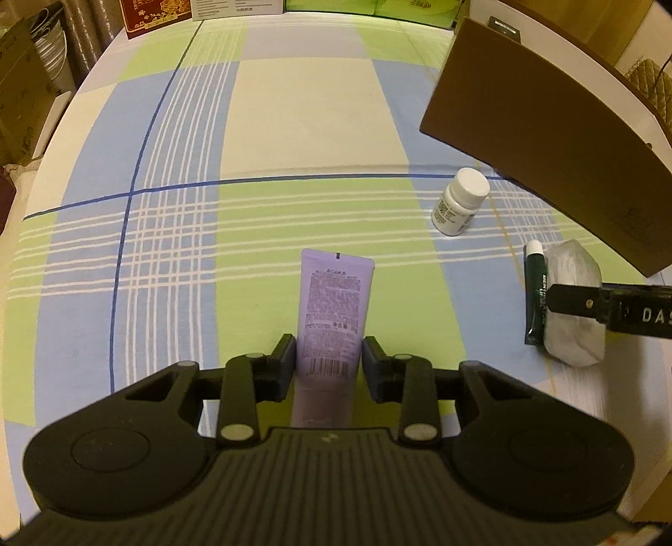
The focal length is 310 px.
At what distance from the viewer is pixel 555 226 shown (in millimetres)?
233

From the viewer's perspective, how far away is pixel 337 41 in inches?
12.03

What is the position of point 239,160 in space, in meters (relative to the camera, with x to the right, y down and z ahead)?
(-0.067, -0.079, 0.218)

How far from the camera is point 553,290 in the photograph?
0.168 meters

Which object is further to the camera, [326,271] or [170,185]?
[170,185]

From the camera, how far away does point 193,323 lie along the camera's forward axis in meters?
0.168

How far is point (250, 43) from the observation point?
0.289 m

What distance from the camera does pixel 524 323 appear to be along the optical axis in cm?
19.0

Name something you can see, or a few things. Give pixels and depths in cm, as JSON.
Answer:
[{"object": "green lip balm stick", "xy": [536, 294], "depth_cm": 18.9}, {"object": "white pill bottle", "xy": [460, 201], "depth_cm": 18.4}, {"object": "purple tube", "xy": [331, 311], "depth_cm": 12.6}]

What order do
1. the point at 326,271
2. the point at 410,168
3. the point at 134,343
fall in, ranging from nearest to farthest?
the point at 326,271
the point at 134,343
the point at 410,168

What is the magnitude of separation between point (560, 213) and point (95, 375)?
400 millimetres

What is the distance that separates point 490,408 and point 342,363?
0.247 feet

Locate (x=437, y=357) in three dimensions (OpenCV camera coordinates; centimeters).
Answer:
(6.5, 5.4, 17.5)

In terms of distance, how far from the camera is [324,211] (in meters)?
0.208

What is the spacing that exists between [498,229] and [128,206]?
0.929 feet

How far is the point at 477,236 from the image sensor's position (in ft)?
0.709

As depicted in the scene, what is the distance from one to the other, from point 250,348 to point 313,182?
12.2cm

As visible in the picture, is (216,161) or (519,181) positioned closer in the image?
(216,161)
